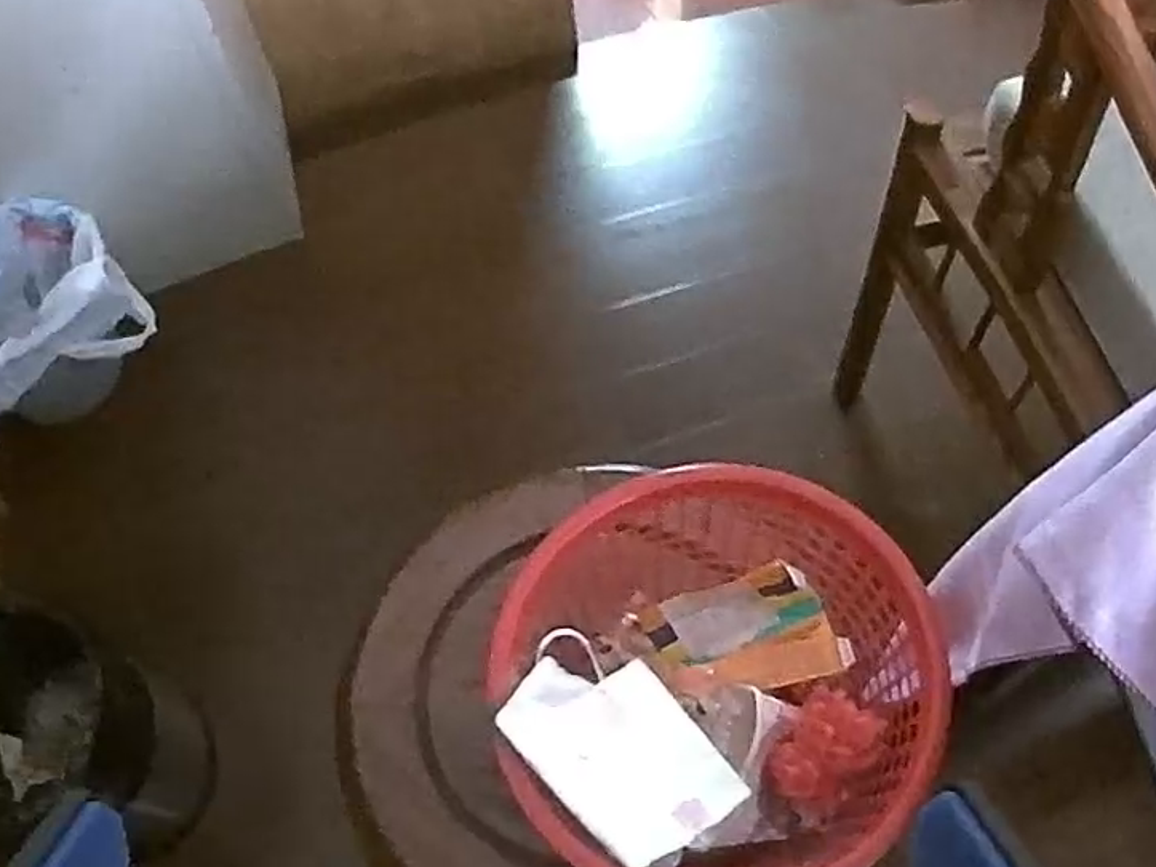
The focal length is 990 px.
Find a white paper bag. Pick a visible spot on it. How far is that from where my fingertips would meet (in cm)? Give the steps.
Where the fingertips would meet: at (519, 778), depth: about 13.1 cm
White paper bag: at (625, 762), depth: about 43.1 cm
Forward = object depth - fingertip depth = 43.1 - 13.1 = 30.0 cm
Right of the fingertips: about 4.7 cm
Down from the fingertips: about 7.3 cm
Straight-line distance = sqrt(forward^2 + right^2 + down^2) = sqrt(30.0^2 + 4.7^2 + 7.3^2) = 31.2 cm
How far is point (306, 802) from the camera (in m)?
1.008
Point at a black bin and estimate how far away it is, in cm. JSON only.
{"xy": [10, 714], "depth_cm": 95.3}
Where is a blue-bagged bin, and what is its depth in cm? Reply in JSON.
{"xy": [34, 314], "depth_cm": 110.5}
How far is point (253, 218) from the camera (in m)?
1.272
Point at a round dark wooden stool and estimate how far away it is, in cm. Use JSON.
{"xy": [426, 714], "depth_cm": 62.3}
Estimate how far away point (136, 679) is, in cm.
89.6
